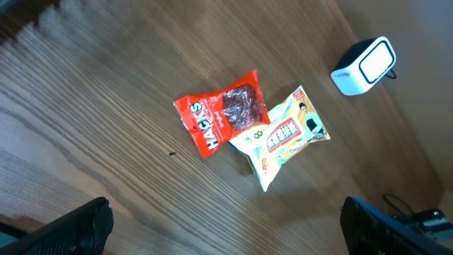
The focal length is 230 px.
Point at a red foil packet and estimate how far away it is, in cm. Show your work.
Location: (219, 112)
Endpoints: (188, 130), (261, 92)
Size in the image = √((261 − 188)² + (130 − 92)²) = 82 px
Physical size ≈ 15.6 cm
Distance = focal length × physical size ÷ size in the image = 230 × 15.6 ÷ 82 = 43.8 cm
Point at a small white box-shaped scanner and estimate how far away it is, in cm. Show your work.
Location: (367, 61)
Endpoints: (349, 49), (378, 80)
Size in the image = √((378 − 349)² + (80 − 49)²) = 42 px
Physical size ≈ 10.2 cm
Distance = focal length × physical size ÷ size in the image = 230 × 10.2 ÷ 42 = 55.9 cm
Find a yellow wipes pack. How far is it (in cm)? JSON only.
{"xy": [270, 142], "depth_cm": 46.9}
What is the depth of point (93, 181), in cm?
36.0
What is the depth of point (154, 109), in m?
0.391
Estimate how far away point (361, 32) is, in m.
0.592
